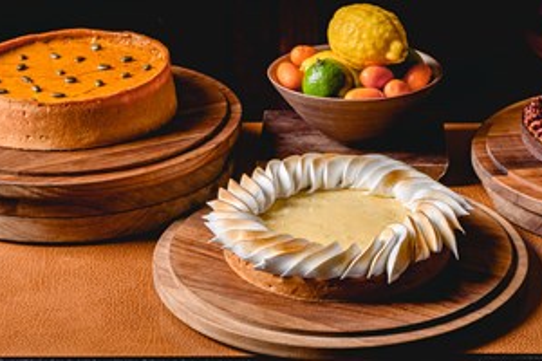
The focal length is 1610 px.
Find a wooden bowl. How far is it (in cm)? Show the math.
Position in the image: (355, 111)
Endpoints: (293, 109), (430, 92)
Size in pixels = √((430 − 293)² + (109 − 92)²) = 138 px
Physical size ≈ 15.3 cm
Depth = focal length × physical size / size in pixels = 1610 × 15.3 / 138 = 178.5 cm
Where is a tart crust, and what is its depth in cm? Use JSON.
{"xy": [67, 112], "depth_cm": 168.9}
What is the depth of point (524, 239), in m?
1.732
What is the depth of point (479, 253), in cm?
165.8
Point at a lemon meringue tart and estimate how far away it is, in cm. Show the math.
Position in the image: (336, 226)
Endpoints: (206, 226), (463, 230)
Size in pixels = √((463 − 206)² + (230 − 226)²) = 257 px
Physical size ≈ 25.5 cm
Depth = focal length × physical size / size in pixels = 1610 × 25.5 / 257 = 159.7 cm
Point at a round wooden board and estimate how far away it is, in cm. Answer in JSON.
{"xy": [89, 183], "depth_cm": 165.3}
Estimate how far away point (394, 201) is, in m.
1.677
